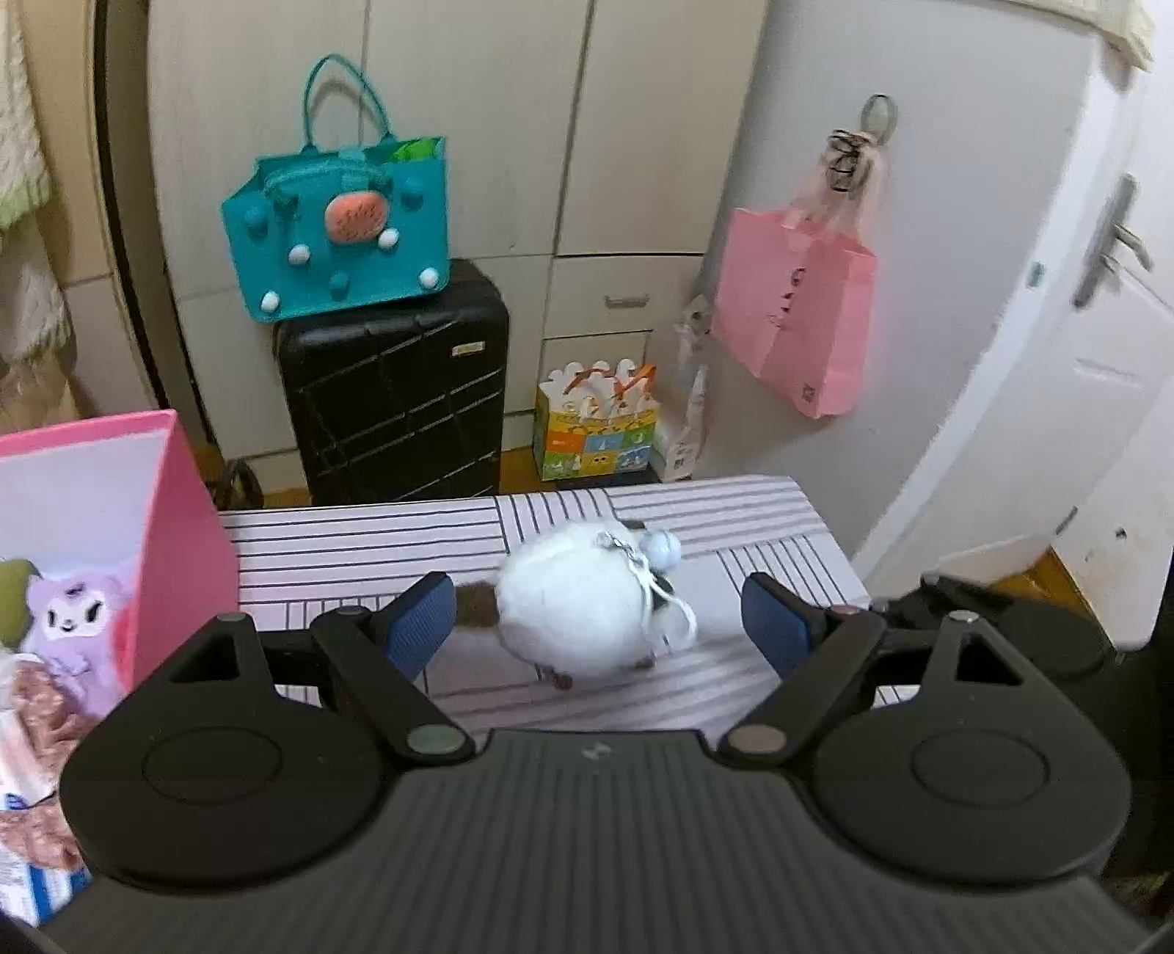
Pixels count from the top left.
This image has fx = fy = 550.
Would you mind estimating how wide the white plush toy is, in centimeters? Return JSON.
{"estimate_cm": 7.5}

Please estimate how far the pink bag @ x=792, y=306 lies from the pink box @ x=140, y=468. Answer in centimeters. Return JSON.
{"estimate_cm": 83.2}

Looking at this photo, is the pink box or the black suitcase farther from where the picture was taken? Return JSON.
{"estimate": "black suitcase"}

